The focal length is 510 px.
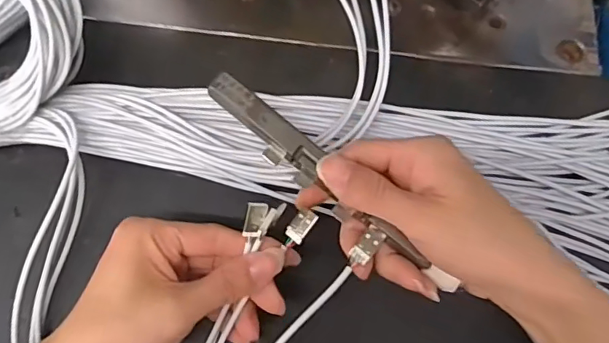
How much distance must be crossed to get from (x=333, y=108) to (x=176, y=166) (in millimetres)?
121

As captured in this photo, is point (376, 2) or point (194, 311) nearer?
point (194, 311)

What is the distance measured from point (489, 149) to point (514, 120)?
37 mm

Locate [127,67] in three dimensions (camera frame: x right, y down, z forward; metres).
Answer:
(-0.138, -0.081, 0.398)

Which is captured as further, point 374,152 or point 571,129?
point 571,129

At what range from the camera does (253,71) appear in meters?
0.403

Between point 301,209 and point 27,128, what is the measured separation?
20.1cm

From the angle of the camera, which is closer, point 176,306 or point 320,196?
point 176,306

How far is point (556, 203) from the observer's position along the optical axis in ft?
1.200

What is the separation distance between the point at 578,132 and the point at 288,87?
9.02 inches

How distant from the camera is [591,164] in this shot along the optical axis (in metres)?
0.372

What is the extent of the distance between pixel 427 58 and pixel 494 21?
7.4cm

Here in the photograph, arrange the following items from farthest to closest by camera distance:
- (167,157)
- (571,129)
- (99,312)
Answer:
1. (571,129)
2. (167,157)
3. (99,312)

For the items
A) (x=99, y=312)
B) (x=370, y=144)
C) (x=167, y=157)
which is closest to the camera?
(x=99, y=312)

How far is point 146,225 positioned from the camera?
0.295m

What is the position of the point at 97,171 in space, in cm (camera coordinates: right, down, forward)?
(-14.9, 0.0, 36.7)

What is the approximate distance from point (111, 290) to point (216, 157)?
0.118 meters

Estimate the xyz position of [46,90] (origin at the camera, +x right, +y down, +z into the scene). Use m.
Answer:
(-0.172, -0.054, 0.340)

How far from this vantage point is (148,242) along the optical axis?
0.290 meters

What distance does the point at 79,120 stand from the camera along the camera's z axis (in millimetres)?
361

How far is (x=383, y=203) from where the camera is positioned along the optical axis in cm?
27.7

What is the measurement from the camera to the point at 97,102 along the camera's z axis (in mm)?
370

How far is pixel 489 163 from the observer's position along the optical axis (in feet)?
1.226
